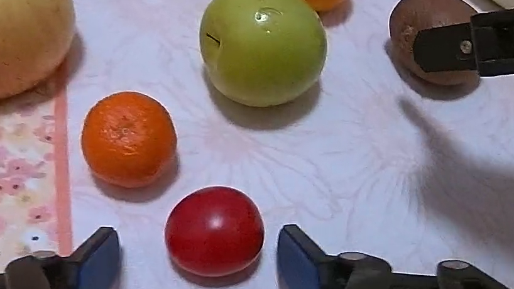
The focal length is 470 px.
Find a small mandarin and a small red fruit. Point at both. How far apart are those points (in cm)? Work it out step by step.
Small mandarin: pixel (127, 139), depth ~ 16.5 cm
Small red fruit: pixel (215, 230), depth ~ 14.9 cm
Offset in the image plane ~ 4.2 cm
Depth offset = 16.5 - 14.9 = 1.6 cm
Straight-line distance = sqrt(offset in the image plane**2 + depth offset**2) = sqrt(4.2**2 + 1.6**2) = 4.5 cm
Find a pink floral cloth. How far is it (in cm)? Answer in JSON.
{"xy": [323, 170], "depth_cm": 19.2}
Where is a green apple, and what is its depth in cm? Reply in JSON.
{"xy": [262, 45], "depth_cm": 17.9}
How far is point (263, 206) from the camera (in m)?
0.181
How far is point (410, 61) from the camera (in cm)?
21.6
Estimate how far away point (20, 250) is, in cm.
16.3
